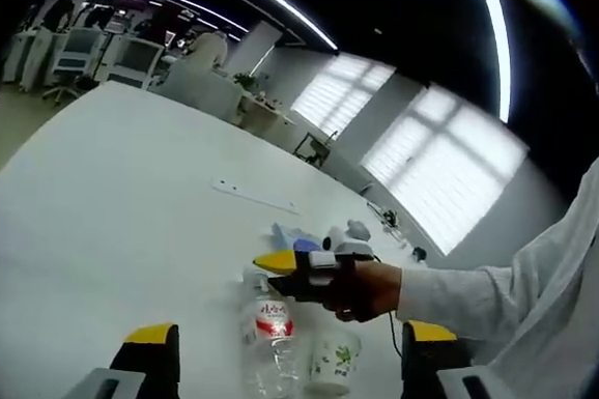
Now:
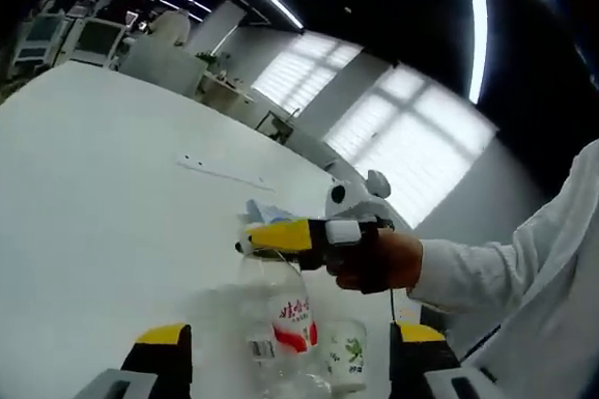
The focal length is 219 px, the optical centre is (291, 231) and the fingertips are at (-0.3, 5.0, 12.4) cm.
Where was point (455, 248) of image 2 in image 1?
[438, 273]
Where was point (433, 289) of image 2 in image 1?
[415, 312]
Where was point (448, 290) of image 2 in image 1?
[429, 313]
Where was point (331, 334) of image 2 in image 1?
[324, 340]
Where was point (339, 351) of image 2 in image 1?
[329, 355]
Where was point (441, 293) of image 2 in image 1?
[423, 315]
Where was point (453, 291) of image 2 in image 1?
[434, 314]
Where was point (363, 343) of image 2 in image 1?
[353, 352]
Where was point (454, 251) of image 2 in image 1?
[437, 276]
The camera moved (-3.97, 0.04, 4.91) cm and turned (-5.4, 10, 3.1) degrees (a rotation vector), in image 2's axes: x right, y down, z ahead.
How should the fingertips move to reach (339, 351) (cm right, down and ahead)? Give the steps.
In image 1: (329, 355)
Lens distortion: large, but it mostly cancels out here
With the camera's turn undone = (329, 355) rotated by (5.4, -10, -3.1) degrees = (295, 326)
Disparity in x = 295 - 339 = -44 px
Pixels from centre = 295 - 291 = 4 px
Depth = (focal length * move right - pixels from centre * move ahead) / disparity = (219 * (-3.97) - 4 * 4.91) / (-44) = (-869.43 - 19.64) / (-44) = -889.07 / (-44) = 20.2 cm
Right of the camera: about 5.1 cm
Down from the camera: about 12.7 cm
From the fingertips = (right, down, depth) - fingertips = (5.1, 12.7, 20.2) - (-0.3, 5.0, 12.4) = (5.4, 7.7, 7.8) cm
Between the fingers? no
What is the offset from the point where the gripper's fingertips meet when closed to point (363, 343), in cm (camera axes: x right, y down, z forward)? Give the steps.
In image 1: (353, 352)
Lens distortion: large, but it mostly cancels out here
With the camera's turn undone = (353, 352) rotated by (5.4, -10, -3.1) degrees = (317, 321)
Disparity in x = 317 - 363 = -46 px
Pixels from centre = 317 - 291 = 26 px
Depth = (focal length * move right - pixels from centre * move ahead) / disparity = (219 * (-3.97) - 26 * 4.91) / (-46) = (-869.43 - 127.66) / (-46) = -997.09 / (-46) = 21.7 cm
Right of the camera: about 8.2 cm
Down from the camera: about 12.8 cm
From the fingertips = (right, down, depth) - fingertips = (8.2, 12.8, 21.7) - (-0.3, 5.0, 12.4) = (8.5, 7.8, 9.3) cm
Between the fingers? no
